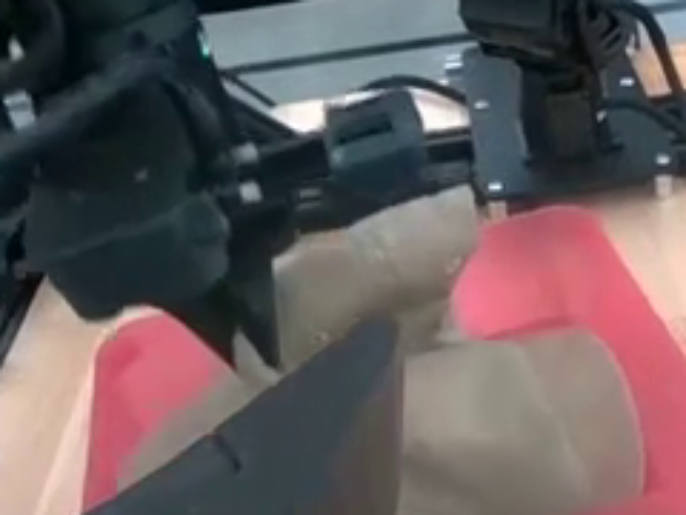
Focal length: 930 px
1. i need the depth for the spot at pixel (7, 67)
About 0.273 metres.
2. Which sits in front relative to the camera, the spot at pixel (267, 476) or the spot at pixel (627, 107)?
The spot at pixel (267, 476).
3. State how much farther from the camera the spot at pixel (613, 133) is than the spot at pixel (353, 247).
About 0.171 metres.
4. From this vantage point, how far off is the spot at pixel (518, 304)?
About 0.487 metres.
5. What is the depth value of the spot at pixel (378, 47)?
About 2.563 metres.
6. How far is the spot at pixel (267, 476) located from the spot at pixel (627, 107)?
About 0.581 metres.
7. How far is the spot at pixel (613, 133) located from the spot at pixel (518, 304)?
About 0.166 metres.
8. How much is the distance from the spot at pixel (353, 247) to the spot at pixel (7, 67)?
About 0.179 metres.
